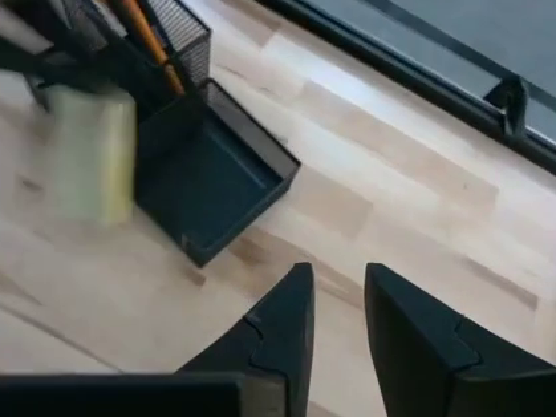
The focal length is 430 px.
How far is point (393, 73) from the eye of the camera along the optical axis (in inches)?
17.53

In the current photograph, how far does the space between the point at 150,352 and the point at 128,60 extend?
0.697 feet

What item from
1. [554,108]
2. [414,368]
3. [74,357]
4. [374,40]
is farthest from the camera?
[554,108]

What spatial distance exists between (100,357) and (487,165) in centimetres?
38.9

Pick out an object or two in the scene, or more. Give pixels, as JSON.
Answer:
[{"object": "small black mesh-walled organizer", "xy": [197, 175]}]

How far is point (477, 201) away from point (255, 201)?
0.217 meters

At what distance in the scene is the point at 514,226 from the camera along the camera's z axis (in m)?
0.407

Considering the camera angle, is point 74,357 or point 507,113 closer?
point 74,357

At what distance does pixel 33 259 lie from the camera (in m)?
0.328

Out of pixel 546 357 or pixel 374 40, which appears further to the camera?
pixel 374 40

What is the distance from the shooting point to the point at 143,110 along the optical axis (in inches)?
13.77

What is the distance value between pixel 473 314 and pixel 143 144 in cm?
31.1

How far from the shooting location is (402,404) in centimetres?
7.9

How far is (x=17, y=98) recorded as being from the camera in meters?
0.372

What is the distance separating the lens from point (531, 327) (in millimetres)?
371

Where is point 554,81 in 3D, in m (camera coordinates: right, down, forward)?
(1.117, -0.513, 1.670)

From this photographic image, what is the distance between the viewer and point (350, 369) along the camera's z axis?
33.5 cm

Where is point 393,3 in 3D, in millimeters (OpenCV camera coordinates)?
(450, -795, 1654)
